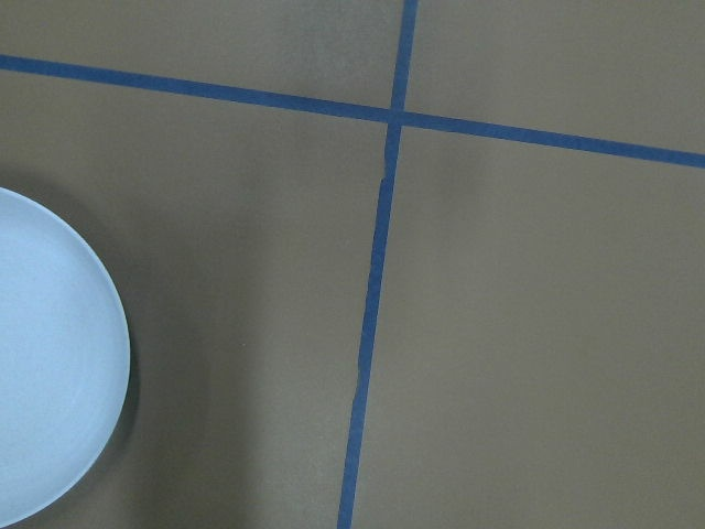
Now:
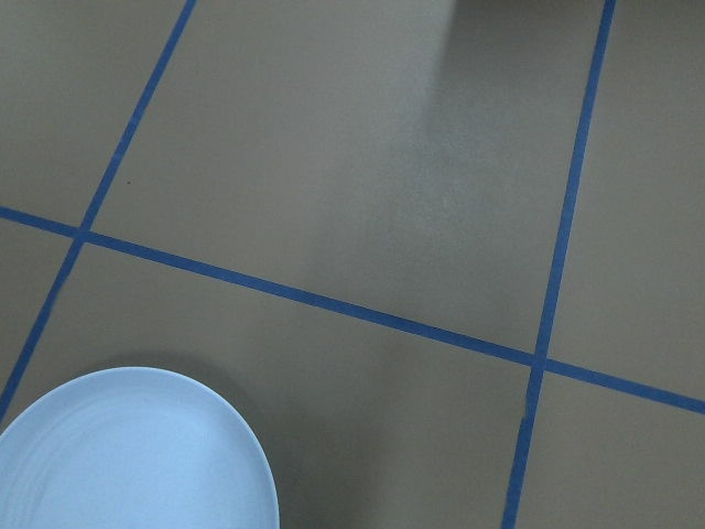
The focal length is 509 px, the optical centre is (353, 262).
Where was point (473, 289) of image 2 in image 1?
[316, 43]
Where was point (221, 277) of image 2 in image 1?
[13, 66]
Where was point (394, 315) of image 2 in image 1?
[230, 86]
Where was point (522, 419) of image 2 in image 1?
[382, 180]
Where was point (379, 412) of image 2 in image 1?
[227, 196]
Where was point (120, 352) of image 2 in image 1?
out of view
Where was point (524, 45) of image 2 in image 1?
out of view
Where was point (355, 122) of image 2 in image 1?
out of view
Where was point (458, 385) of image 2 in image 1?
[311, 154]
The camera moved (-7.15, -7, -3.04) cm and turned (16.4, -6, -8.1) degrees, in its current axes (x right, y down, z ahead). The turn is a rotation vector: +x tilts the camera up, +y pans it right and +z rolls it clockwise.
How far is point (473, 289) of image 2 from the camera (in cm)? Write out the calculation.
In image 1: (316, 43)
Lens distortion: small
Corrected for the turn = (316, 43) rotated by (-16.4, 6, 8.1) degrees = (389, 201)
Shift in y = 201 − 289 = -88 px
Pixels from centre = 201 − 262 = -61 px
Depth = (focal length × move down − pixels from centre × move ahead) ÷ shift = (509 × (-7) − (-61) × (-3.04)) ÷ (-88) = (-3563 − 185.44) ÷ (-88) = -3748.44 ÷ (-88) = 42.6 cm
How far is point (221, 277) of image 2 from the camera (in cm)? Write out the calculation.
In image 1: (13, 66)
Lens distortion: small
Corrected for the turn = (13, 66) rotated by (-16.4, 6, 8.1) degrees = (123, 191)
Shift in x = 123 − 221 = -98 px
Pixels from centre = 123 − 353 = -230 px
Depth = (focal length × move right − pixels from centre × move ahead) ÷ shift = (509 × (-7.15) − (-230) × (-3.04)) ÷ (-98) = (-3639.35 − 699.2) ÷ (-98) = -4338.55 ÷ (-98) = 44.3 cm
